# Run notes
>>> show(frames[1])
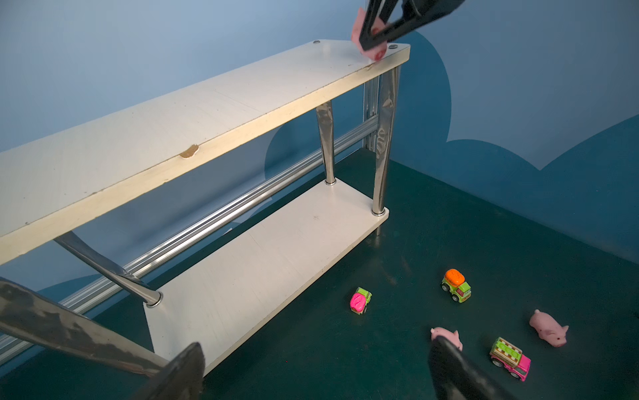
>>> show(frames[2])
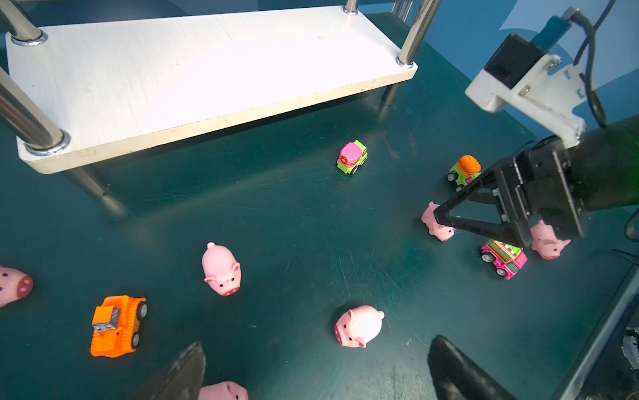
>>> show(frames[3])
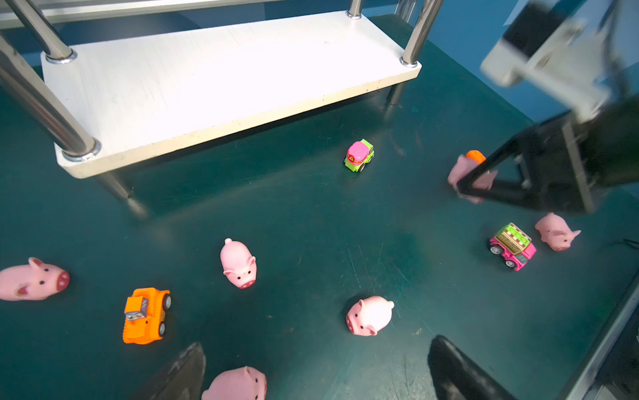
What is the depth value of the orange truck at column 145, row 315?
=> Around 19.4 cm
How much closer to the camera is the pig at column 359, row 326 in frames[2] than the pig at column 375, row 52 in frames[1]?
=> 3.5 cm
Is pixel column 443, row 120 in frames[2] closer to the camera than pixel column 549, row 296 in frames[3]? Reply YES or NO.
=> NO
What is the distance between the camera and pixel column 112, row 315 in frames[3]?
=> Around 21.3 cm
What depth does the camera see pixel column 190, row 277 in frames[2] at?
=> Around 22.9 cm
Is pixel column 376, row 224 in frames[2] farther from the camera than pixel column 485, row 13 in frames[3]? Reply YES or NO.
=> NO
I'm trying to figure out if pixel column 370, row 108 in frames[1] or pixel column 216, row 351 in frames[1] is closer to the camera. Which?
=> Pixel column 216, row 351 in frames[1]
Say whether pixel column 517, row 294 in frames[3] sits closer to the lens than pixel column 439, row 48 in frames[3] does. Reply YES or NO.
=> YES
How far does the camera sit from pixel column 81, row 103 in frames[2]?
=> Around 21.9 cm
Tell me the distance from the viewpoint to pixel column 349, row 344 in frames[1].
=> Around 39.4 cm
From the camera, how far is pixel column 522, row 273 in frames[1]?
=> Around 44.1 cm
